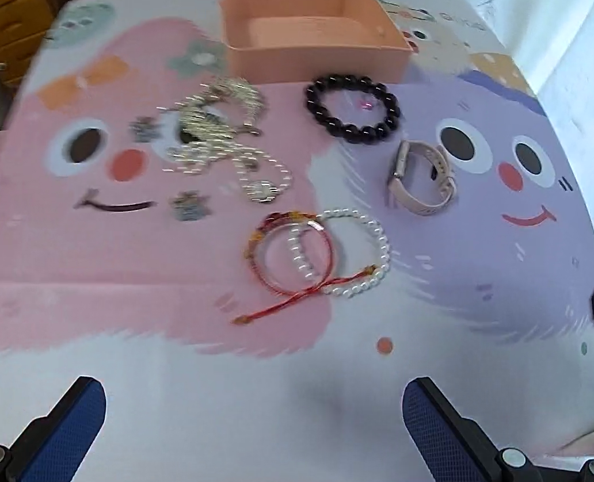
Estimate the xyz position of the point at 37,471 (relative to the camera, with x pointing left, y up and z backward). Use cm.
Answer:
(5.9, -5.2, -5.2)

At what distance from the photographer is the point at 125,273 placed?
0.789 ft

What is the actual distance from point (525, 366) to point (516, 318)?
0.042m

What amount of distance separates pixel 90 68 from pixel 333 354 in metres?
0.392

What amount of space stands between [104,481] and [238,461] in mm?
102

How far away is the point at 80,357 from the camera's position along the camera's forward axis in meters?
0.213

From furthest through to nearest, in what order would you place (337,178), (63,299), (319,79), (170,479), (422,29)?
1. (422,29)
2. (319,79)
3. (337,178)
4. (63,299)
5. (170,479)

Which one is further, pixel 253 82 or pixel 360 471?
pixel 253 82

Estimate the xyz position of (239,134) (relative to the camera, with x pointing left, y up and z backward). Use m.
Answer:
(0.048, 0.093, -0.295)

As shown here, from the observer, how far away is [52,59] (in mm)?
330

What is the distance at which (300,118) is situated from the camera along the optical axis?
309mm

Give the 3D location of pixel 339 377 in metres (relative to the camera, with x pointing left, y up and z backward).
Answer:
(-0.031, -0.092, -0.229)

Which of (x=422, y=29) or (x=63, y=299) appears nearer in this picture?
(x=63, y=299)

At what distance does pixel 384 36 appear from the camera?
0.340 m

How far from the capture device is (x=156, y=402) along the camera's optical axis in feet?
0.684

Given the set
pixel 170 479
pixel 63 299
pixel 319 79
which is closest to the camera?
pixel 170 479

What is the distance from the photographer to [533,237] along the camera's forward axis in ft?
0.955

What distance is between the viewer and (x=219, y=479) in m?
0.193

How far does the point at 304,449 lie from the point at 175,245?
17.3cm

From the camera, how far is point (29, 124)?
28.9 cm

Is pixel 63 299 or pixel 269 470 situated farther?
pixel 63 299

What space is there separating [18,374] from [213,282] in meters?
0.179

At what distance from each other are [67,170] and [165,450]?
0.254 metres
